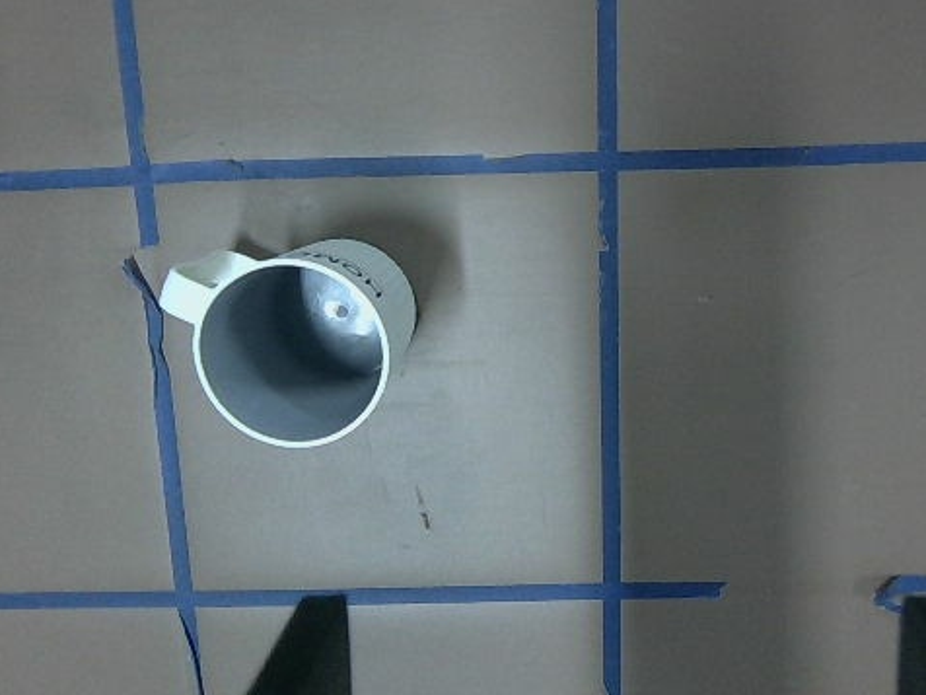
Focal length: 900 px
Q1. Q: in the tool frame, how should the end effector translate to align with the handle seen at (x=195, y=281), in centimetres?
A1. Left 17.5 centimeters and up 3.4 centimeters.

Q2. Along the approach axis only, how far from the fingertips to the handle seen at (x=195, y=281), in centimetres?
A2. Around 25.5 centimeters.

